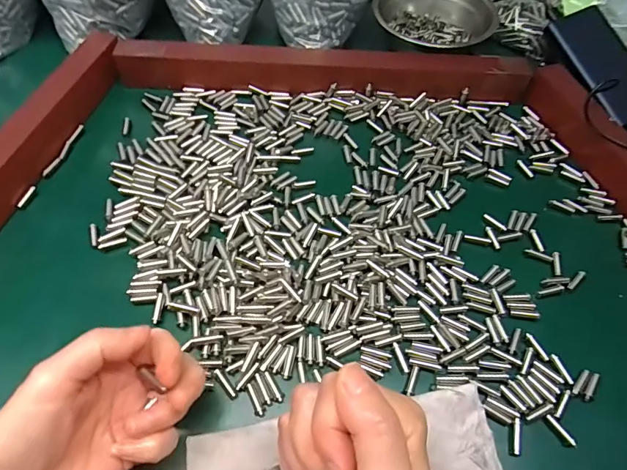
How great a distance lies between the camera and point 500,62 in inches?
16.06

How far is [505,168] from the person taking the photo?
0.378 m

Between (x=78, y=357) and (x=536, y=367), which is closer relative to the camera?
(x=78, y=357)

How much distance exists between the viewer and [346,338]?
11.40 inches

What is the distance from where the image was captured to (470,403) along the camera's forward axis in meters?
0.262

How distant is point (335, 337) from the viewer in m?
0.287

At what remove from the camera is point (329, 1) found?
41.2cm

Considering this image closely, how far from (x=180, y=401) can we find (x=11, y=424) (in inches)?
2.82

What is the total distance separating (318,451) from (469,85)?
14.29 inches

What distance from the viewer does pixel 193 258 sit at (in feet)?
1.038

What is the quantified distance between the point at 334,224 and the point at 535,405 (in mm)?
186

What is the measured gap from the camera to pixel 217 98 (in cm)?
41.9

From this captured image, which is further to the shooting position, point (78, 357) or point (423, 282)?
point (423, 282)

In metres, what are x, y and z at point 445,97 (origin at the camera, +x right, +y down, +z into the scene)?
(0.131, -0.136, 0.420)

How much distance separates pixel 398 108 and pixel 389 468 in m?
0.333

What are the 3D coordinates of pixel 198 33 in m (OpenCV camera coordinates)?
(-0.118, -0.209, 0.438)

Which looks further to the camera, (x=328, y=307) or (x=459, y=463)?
(x=328, y=307)

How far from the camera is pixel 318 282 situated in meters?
0.312

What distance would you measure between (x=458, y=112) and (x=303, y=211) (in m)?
0.193

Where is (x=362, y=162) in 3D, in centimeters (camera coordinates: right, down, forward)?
(4.4, -6.5, 37.9)

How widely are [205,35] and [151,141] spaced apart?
0.432 ft

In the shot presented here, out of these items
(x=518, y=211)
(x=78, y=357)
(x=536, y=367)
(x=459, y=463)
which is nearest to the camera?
(x=78, y=357)

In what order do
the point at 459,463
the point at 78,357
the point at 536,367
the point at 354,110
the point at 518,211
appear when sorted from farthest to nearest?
the point at 354,110
the point at 518,211
the point at 536,367
the point at 459,463
the point at 78,357
